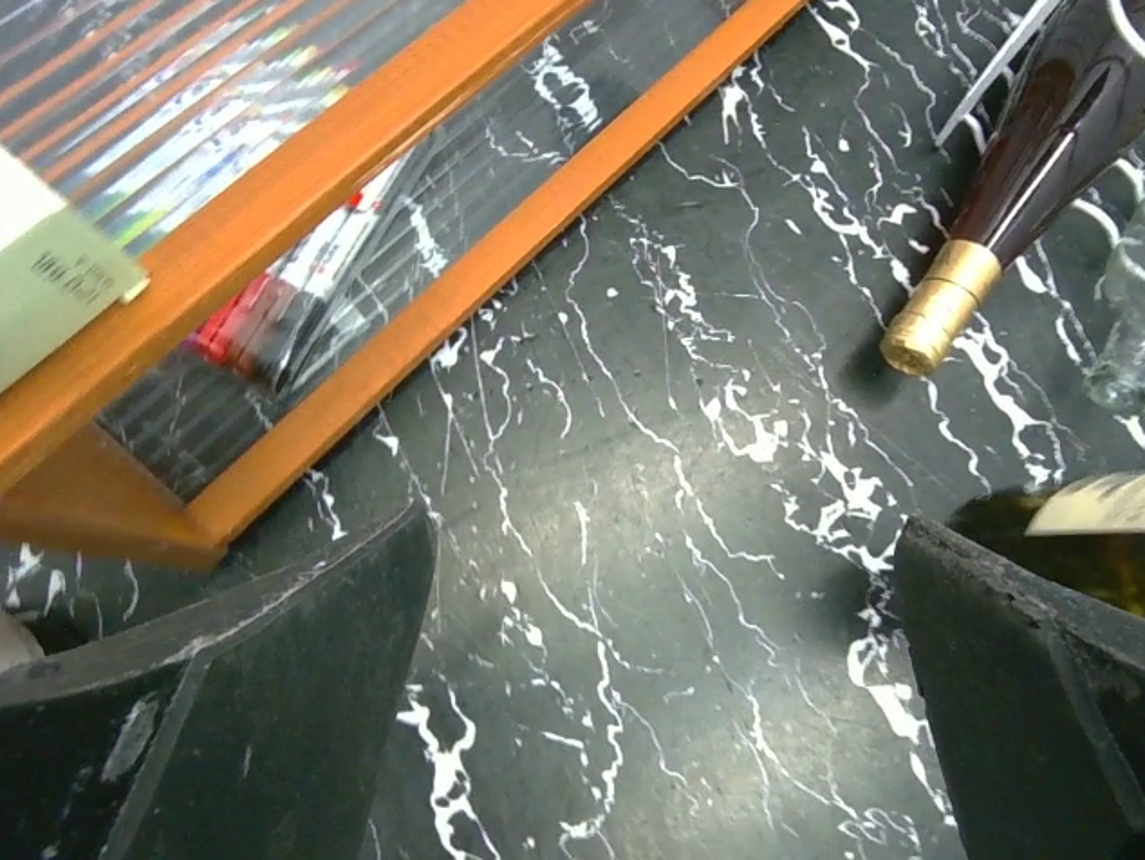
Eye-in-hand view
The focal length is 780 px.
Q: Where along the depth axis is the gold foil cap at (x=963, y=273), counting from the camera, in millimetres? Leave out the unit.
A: 356
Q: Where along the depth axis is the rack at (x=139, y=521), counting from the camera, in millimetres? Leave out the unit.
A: 252
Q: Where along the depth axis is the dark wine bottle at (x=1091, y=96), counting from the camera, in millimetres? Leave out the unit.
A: 374
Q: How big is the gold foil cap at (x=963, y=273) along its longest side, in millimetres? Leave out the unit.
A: 68
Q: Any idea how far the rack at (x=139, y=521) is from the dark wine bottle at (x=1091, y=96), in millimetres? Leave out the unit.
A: 440
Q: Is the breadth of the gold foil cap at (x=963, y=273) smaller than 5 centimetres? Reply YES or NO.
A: YES.
